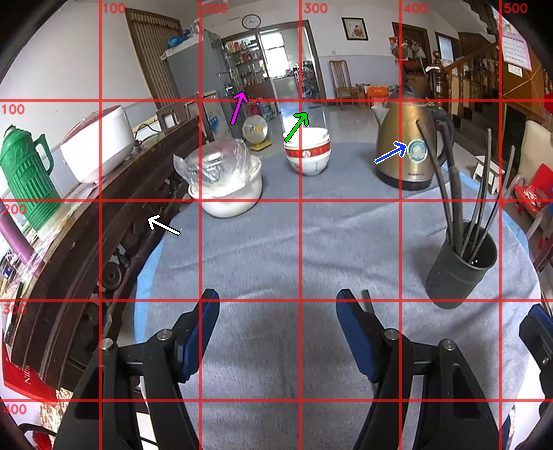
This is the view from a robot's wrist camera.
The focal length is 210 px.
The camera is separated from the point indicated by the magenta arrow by 3.08 m.
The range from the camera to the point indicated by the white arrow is 0.49 m.
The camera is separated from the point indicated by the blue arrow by 0.35 m.
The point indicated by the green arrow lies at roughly 3.42 m from the camera.
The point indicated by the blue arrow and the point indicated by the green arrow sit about 3.71 m from each other.
